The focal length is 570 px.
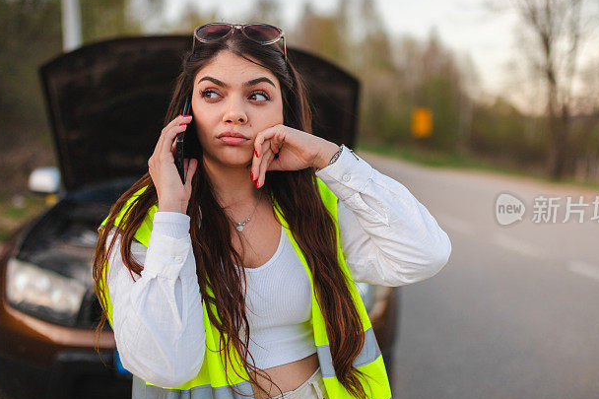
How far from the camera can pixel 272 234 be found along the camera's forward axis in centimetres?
160

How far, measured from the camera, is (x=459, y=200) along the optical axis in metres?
13.2

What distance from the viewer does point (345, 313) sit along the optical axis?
1517mm

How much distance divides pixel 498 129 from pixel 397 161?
378 inches

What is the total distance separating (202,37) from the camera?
5.17ft

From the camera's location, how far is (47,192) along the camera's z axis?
3.85 metres

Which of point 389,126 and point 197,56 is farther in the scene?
point 389,126

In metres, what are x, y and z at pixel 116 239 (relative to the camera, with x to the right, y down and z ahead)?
(-0.45, 0.10, 1.43)

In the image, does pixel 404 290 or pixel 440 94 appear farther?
pixel 440 94

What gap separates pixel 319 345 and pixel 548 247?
7.05m

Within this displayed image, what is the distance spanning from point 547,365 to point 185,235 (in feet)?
10.9

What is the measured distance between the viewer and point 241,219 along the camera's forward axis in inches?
63.6

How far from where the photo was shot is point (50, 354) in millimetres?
2467

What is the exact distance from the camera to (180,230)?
1335mm

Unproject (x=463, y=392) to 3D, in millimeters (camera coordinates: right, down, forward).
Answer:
(1016, 1196, 3446)

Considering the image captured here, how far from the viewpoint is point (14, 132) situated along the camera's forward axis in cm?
1366

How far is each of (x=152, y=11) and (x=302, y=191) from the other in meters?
21.7

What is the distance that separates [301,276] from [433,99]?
43.2 m

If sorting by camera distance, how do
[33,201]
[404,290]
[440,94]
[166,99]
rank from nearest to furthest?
[166,99] → [404,290] → [33,201] → [440,94]

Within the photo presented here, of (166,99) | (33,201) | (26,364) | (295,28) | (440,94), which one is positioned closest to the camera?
(26,364)

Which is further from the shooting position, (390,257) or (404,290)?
(404,290)

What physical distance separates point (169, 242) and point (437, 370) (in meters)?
2.94

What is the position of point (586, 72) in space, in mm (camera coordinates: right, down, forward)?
(9654, -4273, 18734)
